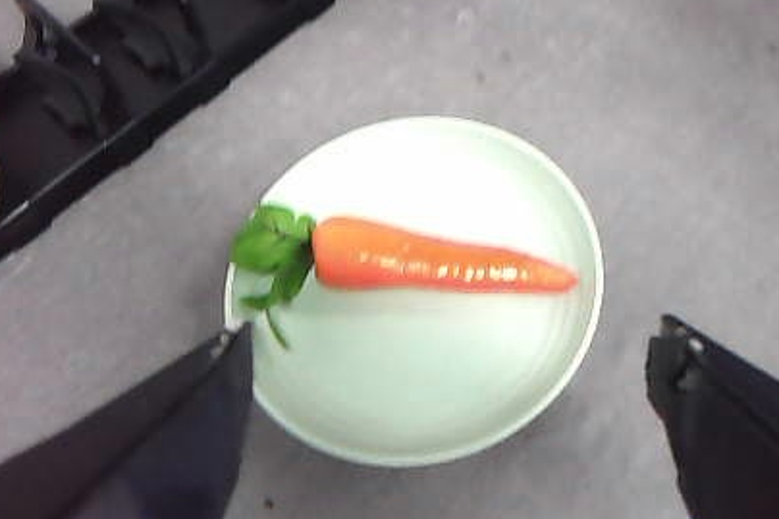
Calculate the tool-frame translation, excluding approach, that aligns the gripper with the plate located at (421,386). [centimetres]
1.7 centimetres to the left and 19.2 centimetres down.
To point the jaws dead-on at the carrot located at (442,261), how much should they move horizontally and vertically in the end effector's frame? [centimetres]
0.6 centimetres to the left and 13.9 centimetres down.
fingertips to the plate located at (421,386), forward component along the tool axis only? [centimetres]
27.1 centimetres.
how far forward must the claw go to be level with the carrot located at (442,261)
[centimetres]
31.1 centimetres.
